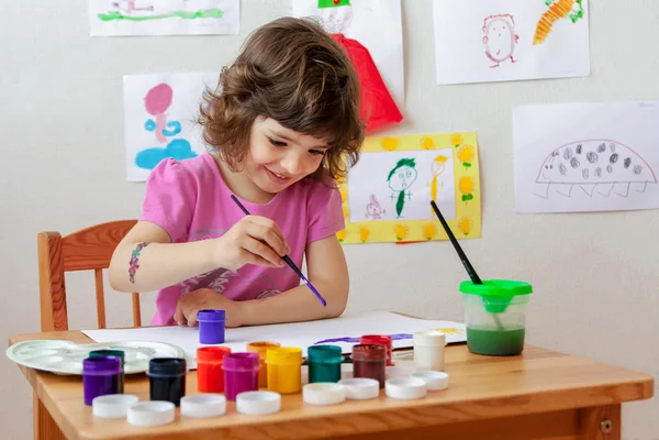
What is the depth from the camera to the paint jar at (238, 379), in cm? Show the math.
Edges: (232, 352), (232, 401)
Physical size parallel to the image plane ≈ 4.7 cm
Apparent size = 401 − 352 = 49 px
Focal length ≈ 1380 px
Distance = focal length × physical size ÷ apparent size = 1380 × 4.7 ÷ 49 = 132.4 cm
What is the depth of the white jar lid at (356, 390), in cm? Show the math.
Edges: (338, 382), (379, 383)
Physical size parallel to the image plane ≈ 4.0 cm
Apparent size = √((379 − 338)² + (383 − 382)²) = 41 px
Distance = focal length × physical size ÷ apparent size = 1380 × 4.0 ÷ 41 = 134.6 cm
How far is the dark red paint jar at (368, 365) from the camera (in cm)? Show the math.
Edges: (379, 344), (379, 387)
Physical size parallel to the image plane ≈ 4.5 cm
Apparent size = 387 − 344 = 43 px
Distance = focal length × physical size ÷ apparent size = 1380 × 4.5 ÷ 43 = 144.4 cm
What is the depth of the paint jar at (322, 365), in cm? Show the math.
Edges: (324, 344), (324, 382)
Physical size parallel to the image plane ≈ 3.9 cm
Apparent size = 382 − 344 = 38 px
Distance = focal length × physical size ÷ apparent size = 1380 × 3.9 ÷ 38 = 141.6 cm
